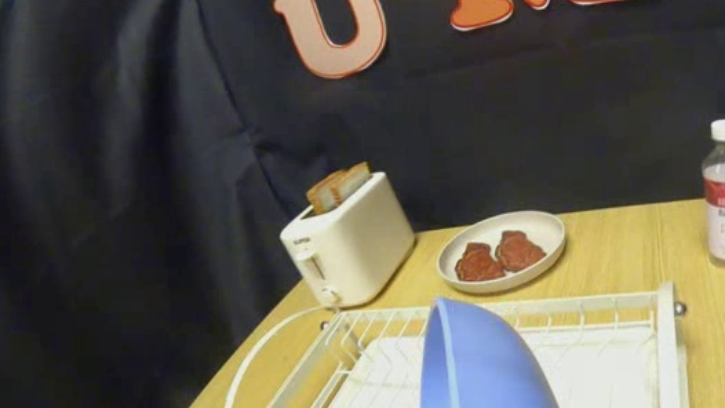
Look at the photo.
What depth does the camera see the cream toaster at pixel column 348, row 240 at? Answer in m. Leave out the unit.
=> 0.646
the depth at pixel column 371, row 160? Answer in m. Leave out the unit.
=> 0.975
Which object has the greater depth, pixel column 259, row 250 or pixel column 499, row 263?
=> pixel column 259, row 250
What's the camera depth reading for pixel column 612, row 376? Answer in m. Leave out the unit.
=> 0.320
